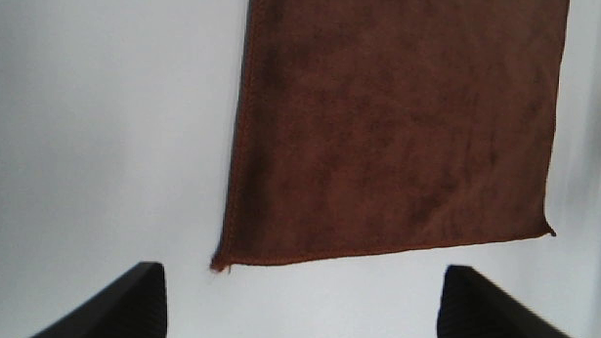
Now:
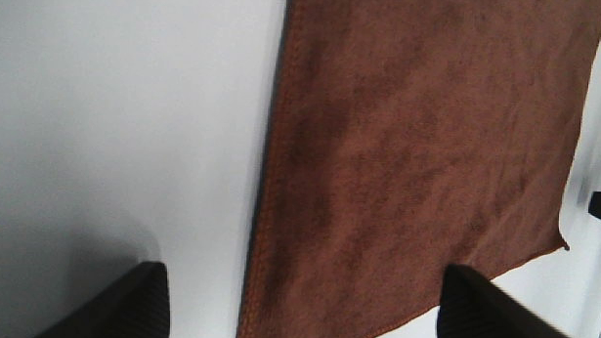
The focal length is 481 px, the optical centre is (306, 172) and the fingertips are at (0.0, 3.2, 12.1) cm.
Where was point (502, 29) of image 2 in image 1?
[451, 16]
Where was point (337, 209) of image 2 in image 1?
[306, 130]
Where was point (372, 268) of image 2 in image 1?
[342, 191]
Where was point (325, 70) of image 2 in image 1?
[288, 17]
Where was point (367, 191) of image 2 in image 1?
[332, 123]
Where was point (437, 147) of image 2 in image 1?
[396, 102]
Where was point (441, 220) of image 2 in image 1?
[408, 169]
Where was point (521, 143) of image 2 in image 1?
[486, 120]
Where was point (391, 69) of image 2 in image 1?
[345, 27]
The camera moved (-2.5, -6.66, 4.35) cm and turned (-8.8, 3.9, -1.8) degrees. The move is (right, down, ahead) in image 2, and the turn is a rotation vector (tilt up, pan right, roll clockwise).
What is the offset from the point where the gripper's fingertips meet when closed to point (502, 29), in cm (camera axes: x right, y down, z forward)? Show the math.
In image 1: (451, 16)
Lens distortion: small
With the camera's turn undone = (451, 16) rotated by (8.8, -3.9, 1.8) degrees = (430, -62)
Parallax in y = -62 - 29 = -91 px
Pixels from centre = -62 - 172 = -234 px
Depth = (focal length × move down - pixels from centre × move ahead) / parallax = (481 × (-6.66) - (-234) × 4.35) / (-91) = (-3203.46 - (-1017.9)) / (-91) = -2185.56 / (-91) = 24.0 cm
Right of the camera ≈ 9.7 cm
Down from the camera ≈ -7.0 cm
Offset = (right, down, depth) - fingertips = (9.7, -7.0, 24.0) - (0.0, 3.2, 12.1) = (9.7, -10.2, 11.9) cm
Between the fingers? no
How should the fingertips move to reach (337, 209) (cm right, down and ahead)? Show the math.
In image 1: (306, 130)
Lens distortion: small
With the camera's turn undone = (306, 130) rotated by (8.8, -3.9, 1.8) degrees = (275, 53)
Parallax in y = 53 - 209 = -156 px
Pixels from centre = 53 - 172 = -119 px
Depth = (focal length × move down - pixels from centre × move ahead) / parallax = (481 × (-6.66) - (-119) × 4.35) / (-156) = (-3203.46 - (-517.65)) / (-156) = -2685.81 / (-156) = 17.2 cm
Right of the camera = (x - centre x) × depth / focal length = (337 - 306) × 17.2 / 481 = 1.1 cm
Down from the camera = (y - centre y) × depth / focal length = (209 - 172) × 17.2 / 481 = 1.3 cm
Offset = (right, down, depth) - fingertips = (1.1, 1.3, 17.2) - (0.0, 3.2, 12.1) = (1.1, -1.9, 5.1) cm
Between the fingers? no
